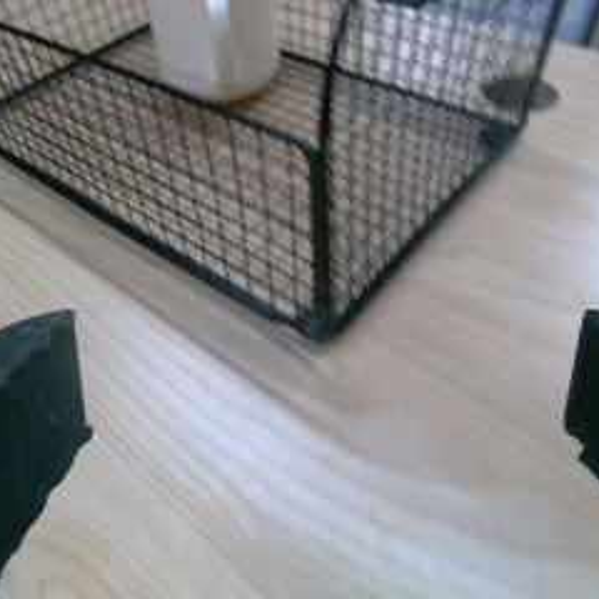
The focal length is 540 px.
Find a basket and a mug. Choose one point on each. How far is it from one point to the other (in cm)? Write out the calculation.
Basket: pixel (313, 203), depth ≈ 17.5 cm
Mug: pixel (210, 41), depth ≈ 32.3 cm
Gap in the image plane ≈ 13.4 cm
Depth gap = 32.3 - 17.5 = 14.8 cm
Distance = √(gap in the image plane² + depth gap²) = √(13.4² + 14.8²) = 20.0 cm
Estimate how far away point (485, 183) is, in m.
0.30
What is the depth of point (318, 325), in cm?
23.9
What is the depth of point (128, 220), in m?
0.30
